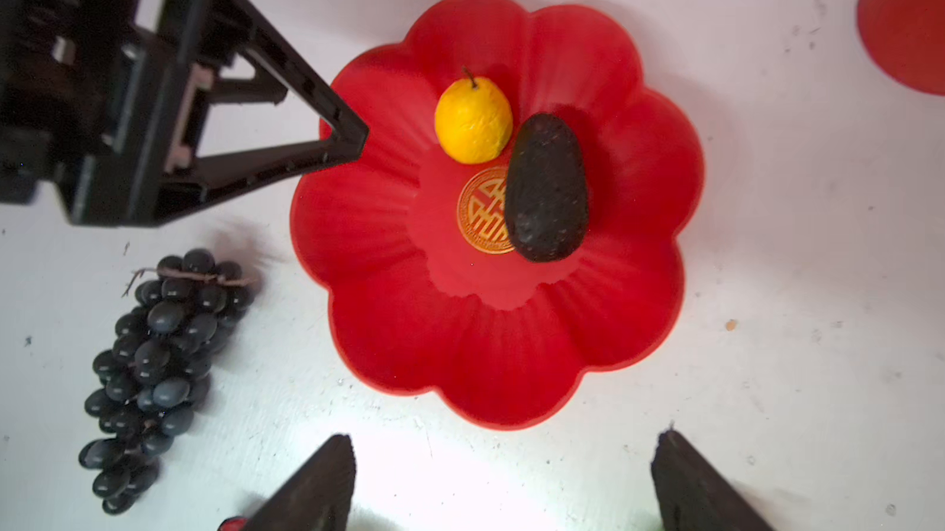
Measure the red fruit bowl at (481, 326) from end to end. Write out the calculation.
True span ≈ 23.9 cm
Edge pixels: (330, 322), (663, 97)
Apparent span = √((663 - 330)² + (322 - 97)²) = 402 px
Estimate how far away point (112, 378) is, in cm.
26.2
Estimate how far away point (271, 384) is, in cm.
29.6
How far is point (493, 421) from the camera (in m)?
0.22
